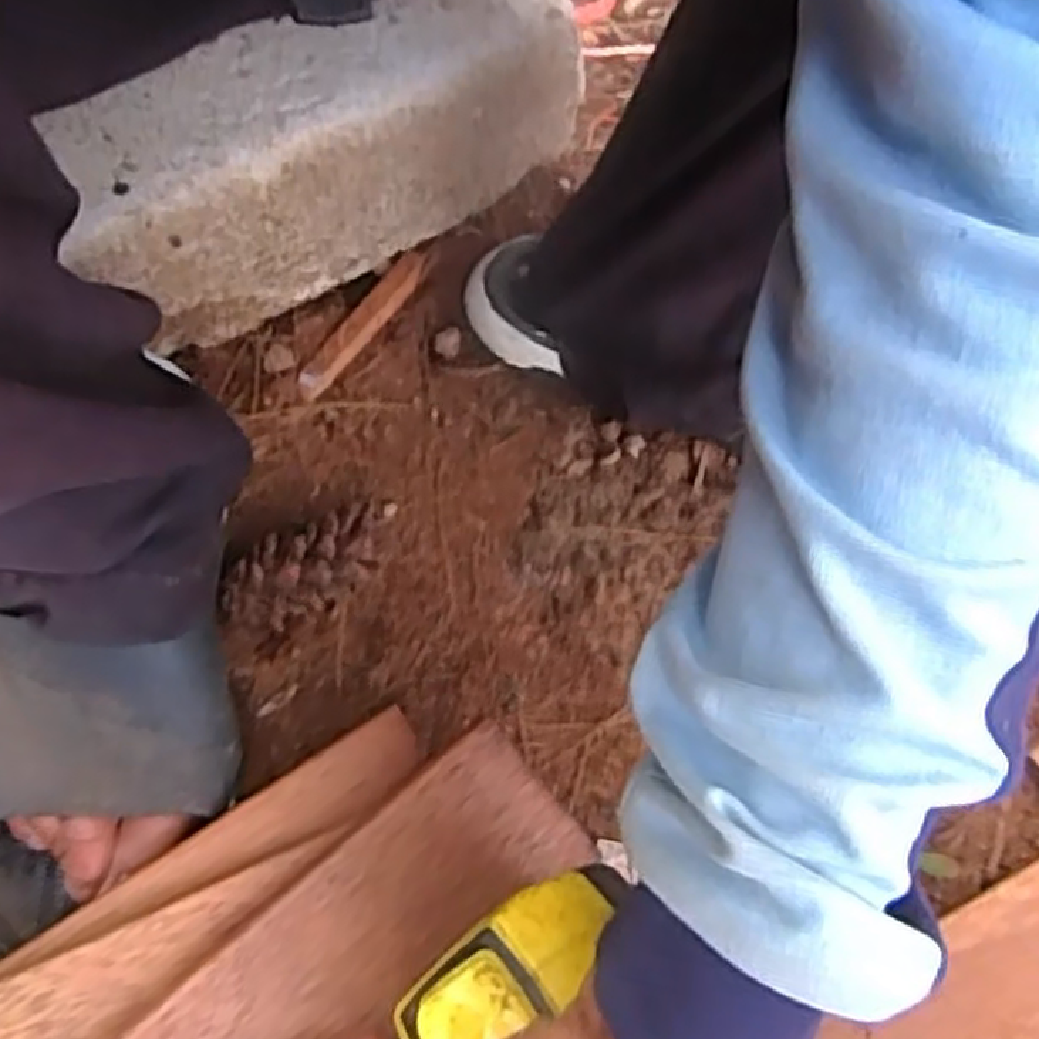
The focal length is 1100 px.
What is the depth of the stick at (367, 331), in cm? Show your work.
Endpoints: (428, 251), (300, 398)
Physical size ≈ 9.4 cm
Size in pixels = √((428 - 300)² + (398 - 251)²) = 195 px
Distance from the camera = focal length × physical size / size in pixels = 1100 × 9.4 / 195 = 53.0 cm
